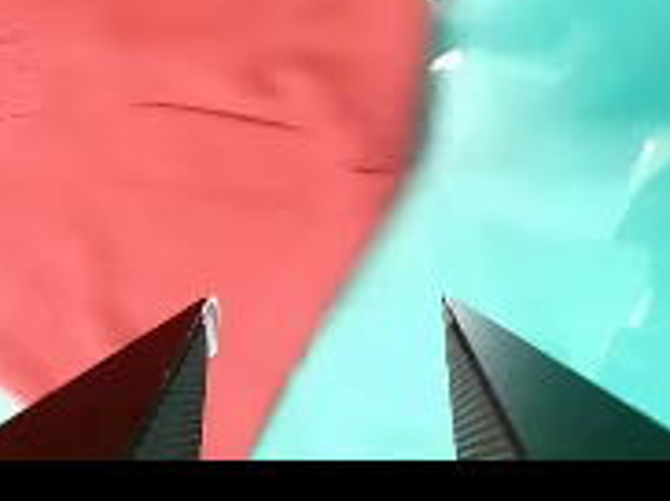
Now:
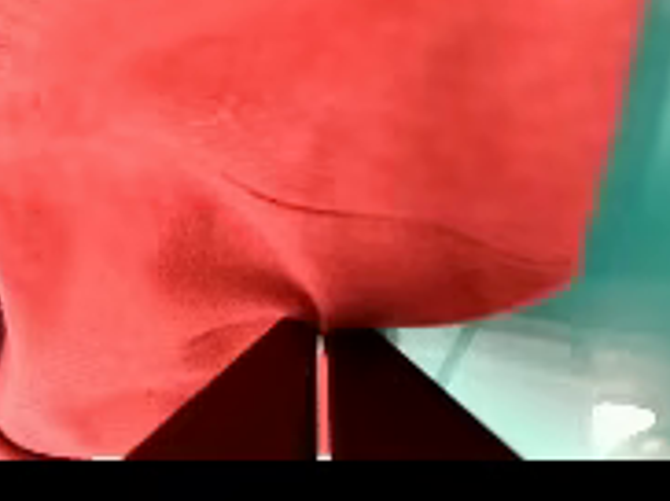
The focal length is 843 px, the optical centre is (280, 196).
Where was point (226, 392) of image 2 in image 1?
on the gripper
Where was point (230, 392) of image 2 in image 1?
on the gripper
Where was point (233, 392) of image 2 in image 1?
on the gripper
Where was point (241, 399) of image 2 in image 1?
on the gripper
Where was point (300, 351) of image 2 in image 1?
on the gripper
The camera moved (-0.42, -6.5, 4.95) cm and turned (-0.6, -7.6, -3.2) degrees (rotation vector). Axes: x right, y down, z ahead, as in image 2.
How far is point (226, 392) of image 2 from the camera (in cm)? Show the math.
In image 1: it moves with the camera, so can't triangulate
Estimated depth ≈ 12.2 cm
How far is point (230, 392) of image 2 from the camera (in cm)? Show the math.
In image 1: it moves with the camera, so can't triangulate
Estimated depth ≈ 12.2 cm
